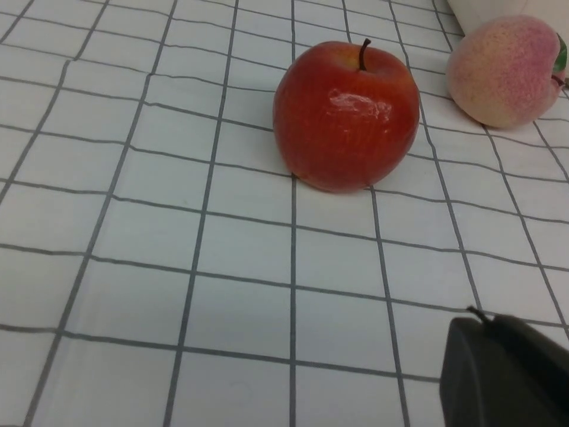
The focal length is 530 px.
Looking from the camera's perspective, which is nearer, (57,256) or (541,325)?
(57,256)

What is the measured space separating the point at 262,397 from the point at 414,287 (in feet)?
0.333

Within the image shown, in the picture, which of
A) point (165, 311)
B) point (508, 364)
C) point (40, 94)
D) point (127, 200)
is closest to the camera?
point (508, 364)

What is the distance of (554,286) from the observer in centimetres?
29.3

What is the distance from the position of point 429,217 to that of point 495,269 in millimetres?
45

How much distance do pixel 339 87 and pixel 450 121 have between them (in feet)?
0.546

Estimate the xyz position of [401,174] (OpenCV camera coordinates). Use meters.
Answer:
(0.072, -0.024, 0.333)

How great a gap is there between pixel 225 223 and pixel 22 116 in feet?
0.415

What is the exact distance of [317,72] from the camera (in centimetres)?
25.8

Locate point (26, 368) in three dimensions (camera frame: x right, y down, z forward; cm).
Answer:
(-9.3, 5.6, 19.2)

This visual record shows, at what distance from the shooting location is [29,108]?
0.294 meters

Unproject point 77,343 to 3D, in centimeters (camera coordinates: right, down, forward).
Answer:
(-7.9, 5.0, 20.3)

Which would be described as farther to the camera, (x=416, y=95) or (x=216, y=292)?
(x=416, y=95)

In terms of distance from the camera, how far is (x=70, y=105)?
0.304 metres

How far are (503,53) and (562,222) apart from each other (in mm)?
112

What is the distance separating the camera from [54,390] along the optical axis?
189mm

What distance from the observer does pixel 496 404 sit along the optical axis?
8.5 cm

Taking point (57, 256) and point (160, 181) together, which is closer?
point (57, 256)

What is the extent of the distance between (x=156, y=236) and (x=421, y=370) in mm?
134

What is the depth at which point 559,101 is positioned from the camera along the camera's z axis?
0.454 m

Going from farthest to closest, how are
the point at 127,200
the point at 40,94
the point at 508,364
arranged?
1. the point at 40,94
2. the point at 127,200
3. the point at 508,364

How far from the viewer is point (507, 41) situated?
0.346 meters

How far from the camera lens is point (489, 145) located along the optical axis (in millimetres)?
380
